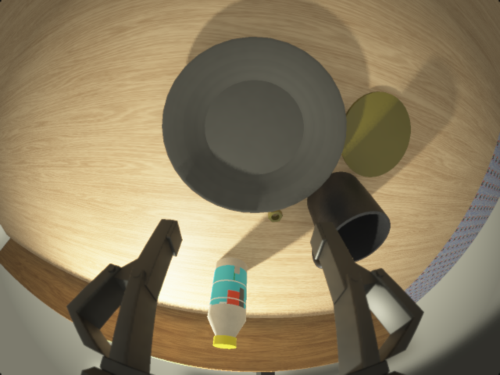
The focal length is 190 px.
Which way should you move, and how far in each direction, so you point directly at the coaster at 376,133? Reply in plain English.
The in-plane displacement between the gripper axis and the coaster amounts to 0.144m to the right and 0.041m up.
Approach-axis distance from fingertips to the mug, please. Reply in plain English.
The axial distance from the jaws to the mug is 0.048m.
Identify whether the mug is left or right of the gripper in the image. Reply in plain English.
Relative to my fingers, the mug is on my right.
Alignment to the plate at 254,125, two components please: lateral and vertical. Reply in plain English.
The horizontal and vertical correction to target the plate is 0.006m to the right and 0.040m up.
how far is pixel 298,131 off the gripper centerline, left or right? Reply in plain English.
The left/right displacement of pixel 298,131 relative to the tool tip is 0.051m to the right.
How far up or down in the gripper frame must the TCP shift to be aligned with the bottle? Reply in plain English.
The up/down move of the end effector in its own frame that lines it up with the bottle is 0.165m down.
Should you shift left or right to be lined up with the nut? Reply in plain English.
To line up with the nut, the gripper must shift right.
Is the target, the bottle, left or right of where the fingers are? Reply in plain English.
To reach the bottle, the hand has to go left.
